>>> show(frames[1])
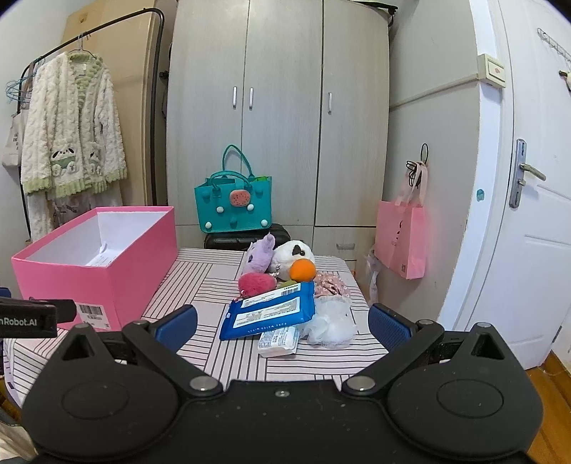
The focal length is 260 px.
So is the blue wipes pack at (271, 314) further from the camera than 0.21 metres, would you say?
yes
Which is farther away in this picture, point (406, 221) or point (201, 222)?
point (201, 222)
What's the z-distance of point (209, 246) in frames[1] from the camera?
1.039 metres
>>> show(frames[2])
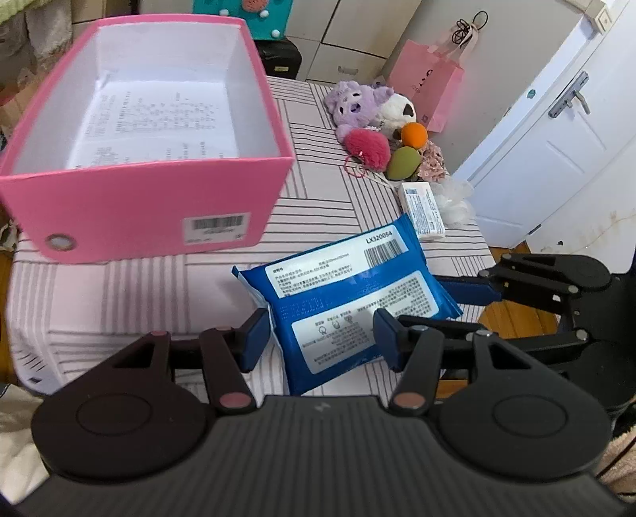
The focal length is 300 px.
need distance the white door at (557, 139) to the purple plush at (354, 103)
0.955 metres
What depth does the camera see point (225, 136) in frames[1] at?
1.094 metres
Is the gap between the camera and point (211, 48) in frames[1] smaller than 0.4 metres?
no
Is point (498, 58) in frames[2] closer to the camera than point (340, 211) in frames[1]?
yes
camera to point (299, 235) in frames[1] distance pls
1.308 metres
